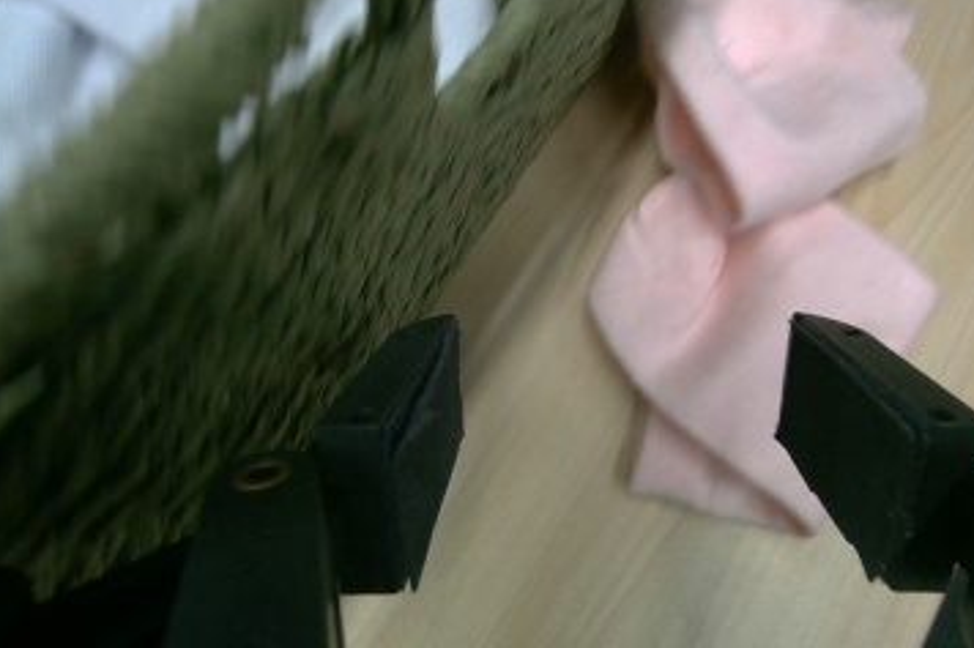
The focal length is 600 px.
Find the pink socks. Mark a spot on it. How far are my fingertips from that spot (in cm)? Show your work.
Where the fingertips would meet: at (617, 359), depth: about 11.4 cm
Pink socks: at (753, 266), depth: about 16.6 cm
Ahead = object depth - fingertip depth = 16.6 - 11.4 = 5.2 cm
Right of the fingertips: about 4.3 cm
Down from the fingertips: about -2.3 cm
Total distance = sqrt(ahead^2 + right^2 + down^2) = sqrt(5.2^2 + 4.3^2 + (-2.3)^2) = 7.1 cm
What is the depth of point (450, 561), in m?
0.150
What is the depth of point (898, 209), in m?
0.191
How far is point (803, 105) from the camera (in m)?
0.162
